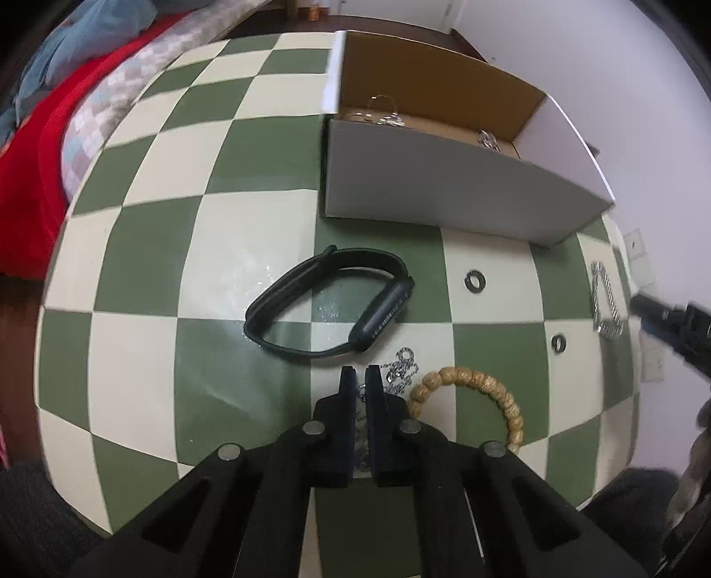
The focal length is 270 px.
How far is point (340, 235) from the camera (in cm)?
15.0
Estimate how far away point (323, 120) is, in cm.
8.7
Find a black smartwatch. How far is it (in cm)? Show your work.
Pixel: (319, 267)
Endpoints: (278, 354), (390, 253)
Apparent span = sqrt((390 - 278)^2 + (354 - 253)^2) = 151 px
Real span: about 7.1 cm
Depth = focal length * real span / apparent span = 270 * 7.1 / 151 = 12.7 cm
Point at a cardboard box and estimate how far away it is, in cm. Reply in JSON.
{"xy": [428, 171], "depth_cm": 11.3}
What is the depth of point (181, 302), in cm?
12.8
